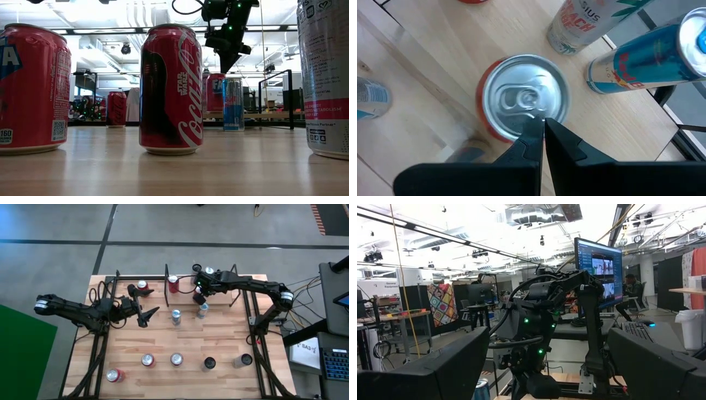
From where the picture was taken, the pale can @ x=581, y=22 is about 6.5 in away.
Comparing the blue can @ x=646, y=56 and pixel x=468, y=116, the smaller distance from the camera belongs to the blue can @ x=646, y=56.
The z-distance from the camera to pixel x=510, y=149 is 2.6 in.
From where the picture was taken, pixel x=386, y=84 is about 9.5 in away.
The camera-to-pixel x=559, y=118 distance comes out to 5.0 in.
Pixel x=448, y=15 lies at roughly 8.7 in from the camera.
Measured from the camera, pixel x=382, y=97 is 8.7 in away.
